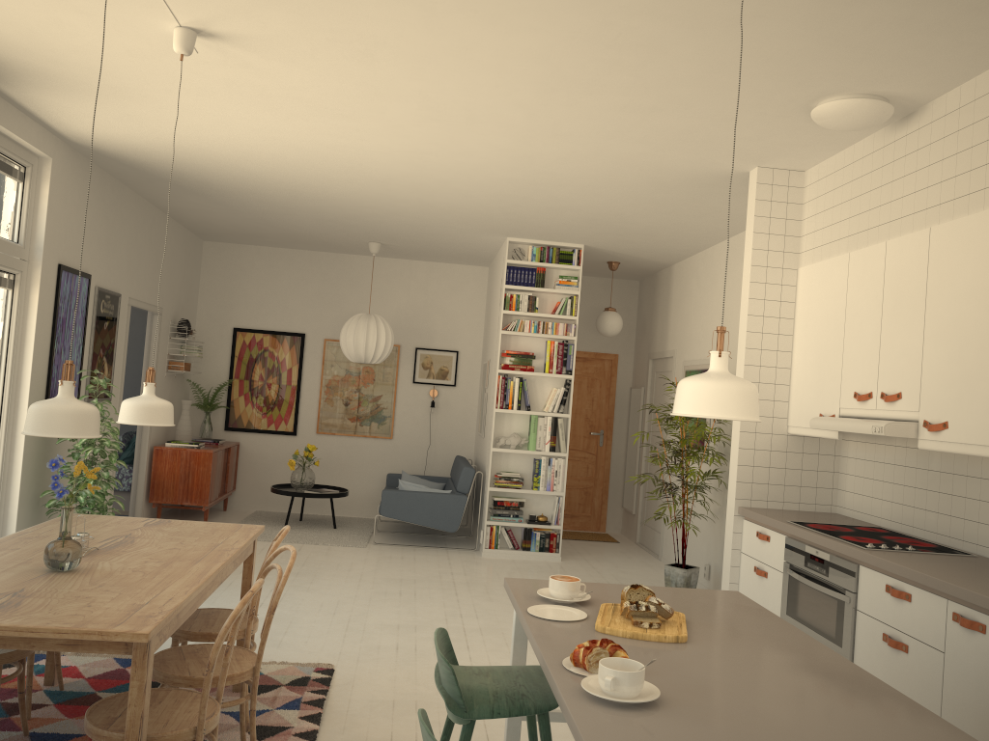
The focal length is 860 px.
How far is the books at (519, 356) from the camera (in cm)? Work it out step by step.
Endpoints: (500, 354), (535, 356)
True size ≈ 32.5 cm
Size in pixels = √((535 − 500)² + (356 − 354)²) = 35 px
Depth = focal length × true size / size in pixels = 860 × 32.5 / 35 = 798.6 cm
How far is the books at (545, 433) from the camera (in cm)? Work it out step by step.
Endpoints: (545, 417), (543, 451)
True size ≈ 31.4 cm
Size in pixels = √((545 − 543)² + (451 − 417)²) = 34 px
Depth = focal length × true size / size in pixels = 860 × 31.4 / 34 = 794.2 cm
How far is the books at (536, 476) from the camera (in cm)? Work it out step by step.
Endpoints: (538, 458), (535, 490)
True size ≈ 29.7 cm
Size in pixels = √((538 − 535)² + (490 − 458)²) = 32 px
Depth = focal length × true size / size in pixels = 860 × 29.7 / 32 = 798.2 cm
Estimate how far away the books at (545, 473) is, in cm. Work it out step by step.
Endpoints: (546, 458), (544, 490)
True size ≈ 30.0 cm
Size in pixels = √((546 − 544)² + (490 − 458)²) = 32 px
Depth = focal length × true size / size in pixels = 860 × 30.0 / 32 = 806.2 cm
